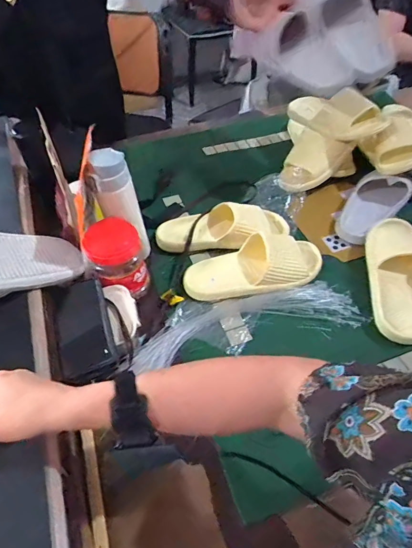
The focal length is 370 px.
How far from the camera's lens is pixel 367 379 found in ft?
1.017

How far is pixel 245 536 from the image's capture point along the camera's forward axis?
45.1 centimetres

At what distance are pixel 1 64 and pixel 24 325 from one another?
661mm

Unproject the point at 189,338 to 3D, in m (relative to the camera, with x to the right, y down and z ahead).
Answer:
(-0.028, 0.106, 0.611)

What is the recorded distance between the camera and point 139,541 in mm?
446

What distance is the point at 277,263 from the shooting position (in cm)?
65.1

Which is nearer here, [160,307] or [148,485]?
[148,485]

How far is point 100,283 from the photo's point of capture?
596mm

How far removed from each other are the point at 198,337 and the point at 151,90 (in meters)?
1.202

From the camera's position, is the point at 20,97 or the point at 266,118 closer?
the point at 20,97

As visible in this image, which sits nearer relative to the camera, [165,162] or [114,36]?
[165,162]

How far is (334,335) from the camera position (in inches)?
24.41

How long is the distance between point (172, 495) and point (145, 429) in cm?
16.8

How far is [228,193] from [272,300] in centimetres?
35.3

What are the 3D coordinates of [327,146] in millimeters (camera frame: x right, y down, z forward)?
(272, -286, 840)

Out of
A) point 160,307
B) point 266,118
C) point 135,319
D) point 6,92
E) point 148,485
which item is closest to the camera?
point 148,485

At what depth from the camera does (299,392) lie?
13.86 inches

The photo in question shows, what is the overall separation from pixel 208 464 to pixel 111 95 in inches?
35.20

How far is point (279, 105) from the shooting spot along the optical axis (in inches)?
46.28

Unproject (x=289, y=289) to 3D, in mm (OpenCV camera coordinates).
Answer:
(148, 29, 665)

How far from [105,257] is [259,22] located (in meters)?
0.565

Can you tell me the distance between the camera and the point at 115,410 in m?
0.360

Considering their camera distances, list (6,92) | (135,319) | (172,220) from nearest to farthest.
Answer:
(135,319)
(172,220)
(6,92)
